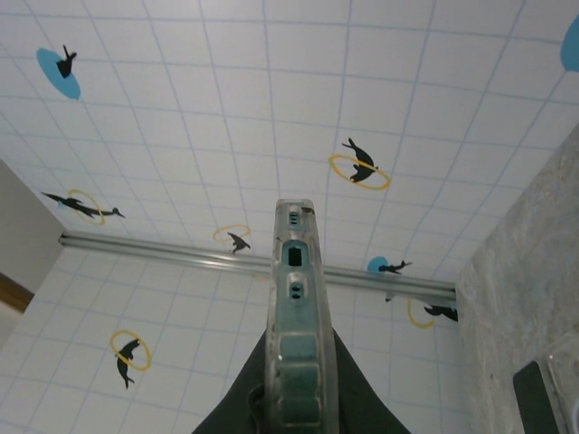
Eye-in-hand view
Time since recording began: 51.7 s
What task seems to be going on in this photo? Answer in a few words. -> unclear; no task is evident
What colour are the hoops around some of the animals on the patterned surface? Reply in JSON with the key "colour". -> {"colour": "yellow"}
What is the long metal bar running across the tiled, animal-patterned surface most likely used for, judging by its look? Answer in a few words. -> as a rail or trim strip
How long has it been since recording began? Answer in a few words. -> 51.7 s
Kindly provide the distance between the spot at (295, 289) and the surface at (468, 127). I need it in m. Leave out the unit. -> 0.462
From the camera, how far is the surface at (88, 149), in m? Leave out the unit. -> 0.630
